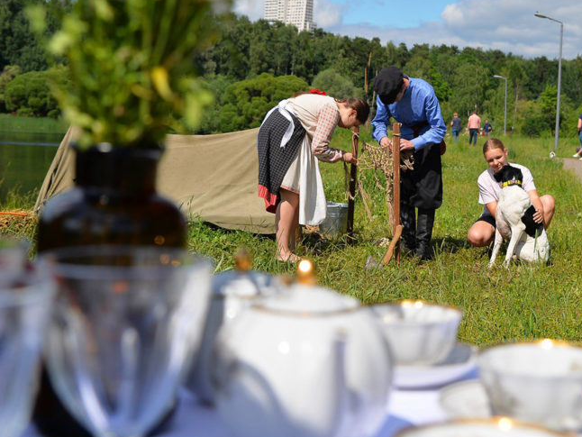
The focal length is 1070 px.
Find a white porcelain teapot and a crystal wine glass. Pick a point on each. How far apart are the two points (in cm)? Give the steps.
White porcelain teapot: pixel (303, 375), depth ≈ 69.8 cm
Crystal wine glass: pixel (122, 350), depth ≈ 62.7 cm
Difference across the image ≈ 10.4 cm
Depth difference = 69.8 − 62.7 = 7.1 cm
Straight-line distance = √(difference across the image² + depth difference²) = √(10.4² + 7.1²) = 12.6 cm
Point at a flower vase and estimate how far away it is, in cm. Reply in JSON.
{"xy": [104, 222], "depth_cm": 72.1}
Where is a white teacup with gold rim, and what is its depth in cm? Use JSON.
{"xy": [544, 382], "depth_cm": 74.7}
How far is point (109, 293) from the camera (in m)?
0.625
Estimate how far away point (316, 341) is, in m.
0.698
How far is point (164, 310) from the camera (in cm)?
63.2
